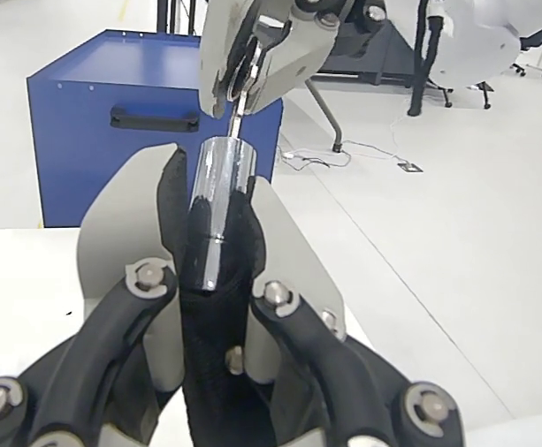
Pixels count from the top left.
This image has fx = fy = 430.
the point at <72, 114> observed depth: 0.62 m.
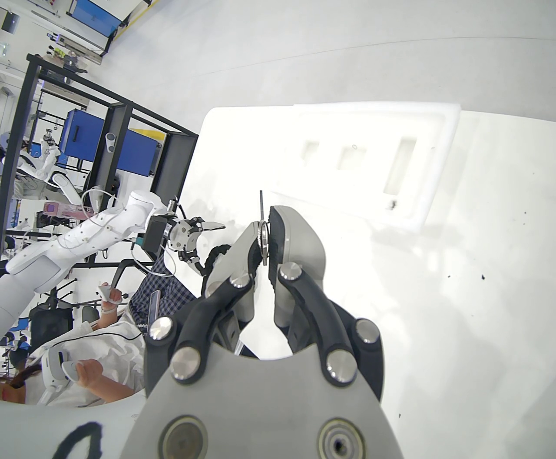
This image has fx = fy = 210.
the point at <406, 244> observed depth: 0.34 m.
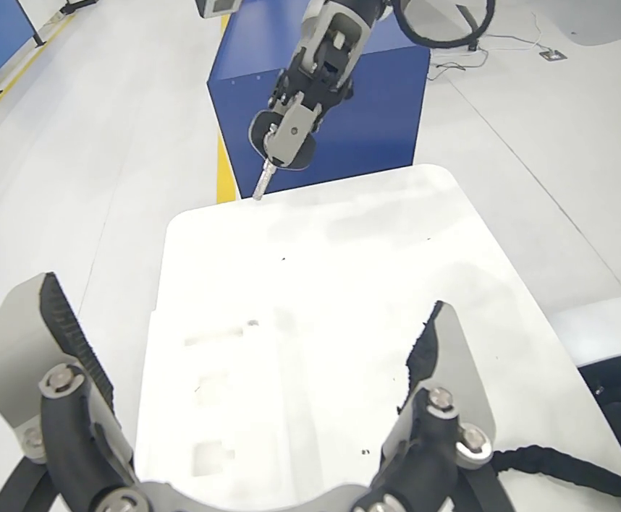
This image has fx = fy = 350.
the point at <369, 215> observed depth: 0.70 m.
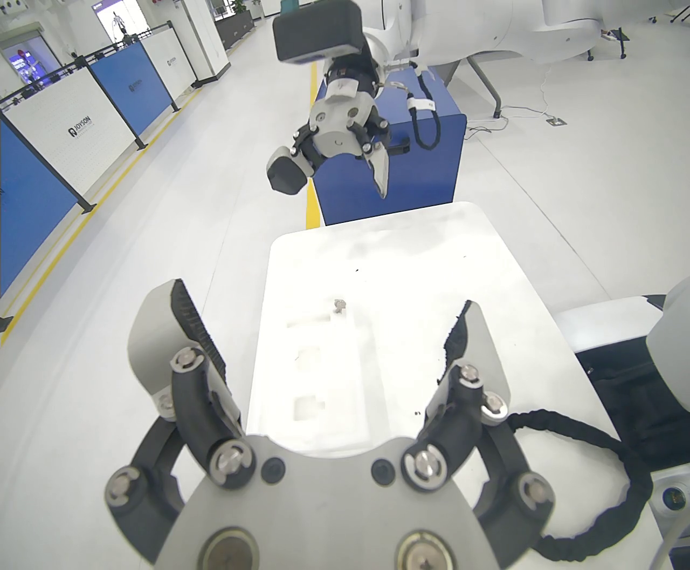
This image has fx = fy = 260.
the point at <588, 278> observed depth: 1.14 m.
